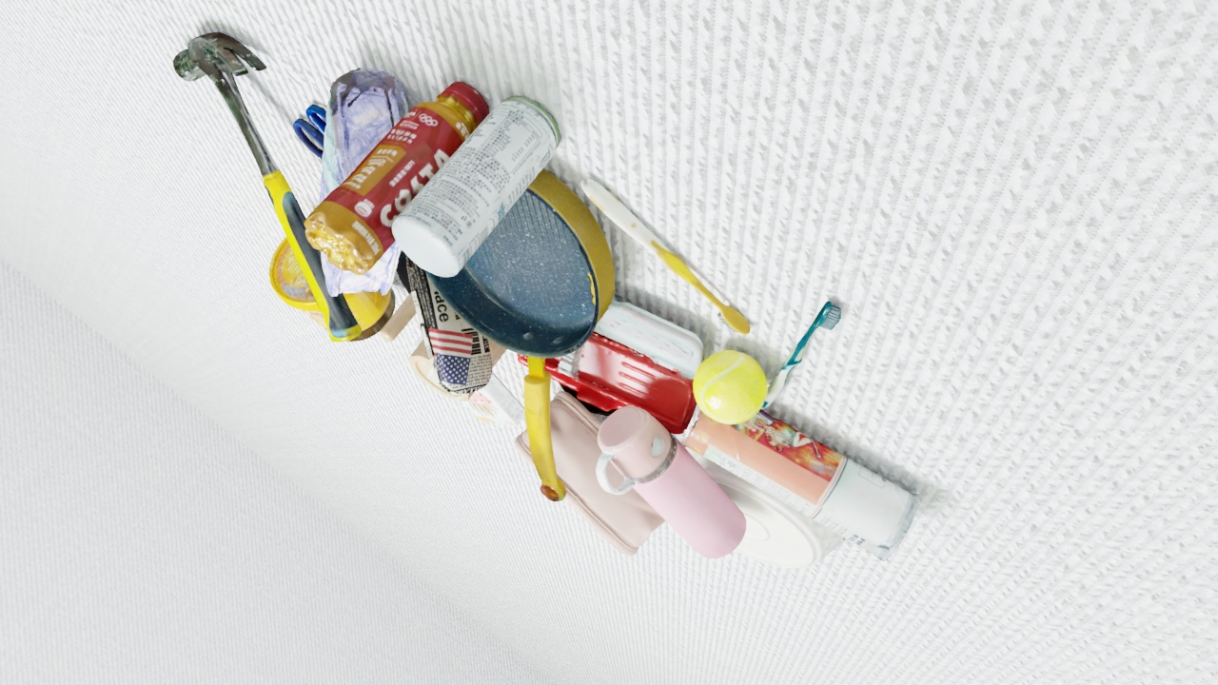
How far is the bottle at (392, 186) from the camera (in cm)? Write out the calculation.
Edges: (479, 91), (327, 257)
Physical size ≈ 17.1 cm
Size in the image = √((479 − 327)² + (257 − 91)²) = 225 px
Focal length ≈ 870 px
Distance from the camera = focal length × physical size ÷ size in the image = 870 × 17.1 ÷ 225 = 66.1 cm
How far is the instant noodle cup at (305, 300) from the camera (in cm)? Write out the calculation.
Edges: (270, 263), (389, 320)
Physical size ≈ 15.3 cm
Size in the image = √((389 − 270)² + (320 − 263)²) = 132 px
Distance from the camera = focal length × physical size ÷ size in the image = 870 × 15.3 ÷ 132 = 100.8 cm
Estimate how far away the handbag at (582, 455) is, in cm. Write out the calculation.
Edges: (551, 401), (637, 551)
Physical size ≈ 21.3 cm
Size in the image = √((637 − 551)² + (551 − 401)²) = 173 px
Distance from the camera = focal length × physical size ÷ size in the image = 870 × 21.3 ÷ 173 = 107.1 cm
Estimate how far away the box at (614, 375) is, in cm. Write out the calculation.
Edges: (545, 360), (690, 425)
Physical size ≈ 15.5 cm
Size in the image = √((690 − 545)² + (425 − 360)²) = 159 px
Distance from the camera = focal length × physical size ÷ size in the image = 870 × 15.5 ÷ 159 = 84.8 cm
